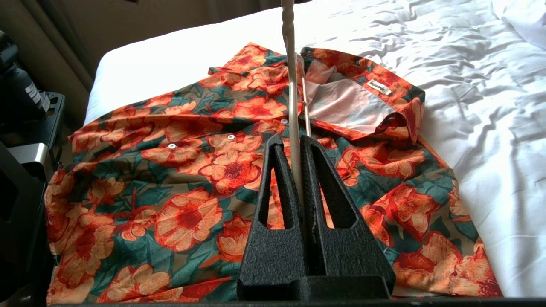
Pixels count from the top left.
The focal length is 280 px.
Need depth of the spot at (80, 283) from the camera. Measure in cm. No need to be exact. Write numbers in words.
thirty-five centimetres

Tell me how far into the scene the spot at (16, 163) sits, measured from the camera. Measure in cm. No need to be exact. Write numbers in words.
forty-three centimetres

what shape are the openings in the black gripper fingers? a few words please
long, tapered, roughly triangular

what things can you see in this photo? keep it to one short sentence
a floral shirt on a white bed, a black gripper, a curtain and some dark equipment on the left.

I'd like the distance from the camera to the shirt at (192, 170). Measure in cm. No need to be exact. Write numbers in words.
forty-five centimetres

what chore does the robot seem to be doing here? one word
folding

